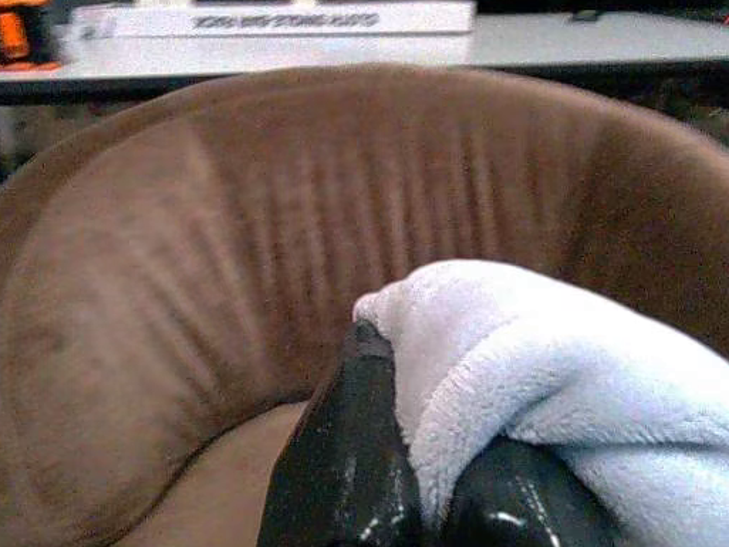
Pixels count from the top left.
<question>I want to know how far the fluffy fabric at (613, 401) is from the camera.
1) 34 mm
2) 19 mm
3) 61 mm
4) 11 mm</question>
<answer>3)</answer>
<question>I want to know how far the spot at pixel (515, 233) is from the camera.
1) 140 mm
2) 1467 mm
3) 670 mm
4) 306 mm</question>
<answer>3)</answer>
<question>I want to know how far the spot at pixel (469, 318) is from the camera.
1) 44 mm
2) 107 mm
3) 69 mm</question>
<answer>3)</answer>
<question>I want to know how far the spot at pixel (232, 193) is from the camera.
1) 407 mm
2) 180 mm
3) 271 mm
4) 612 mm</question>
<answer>4)</answer>
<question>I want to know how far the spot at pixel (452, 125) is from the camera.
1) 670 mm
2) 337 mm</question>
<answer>1)</answer>
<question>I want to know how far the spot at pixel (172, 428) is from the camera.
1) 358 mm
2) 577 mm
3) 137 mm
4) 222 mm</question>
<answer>2)</answer>
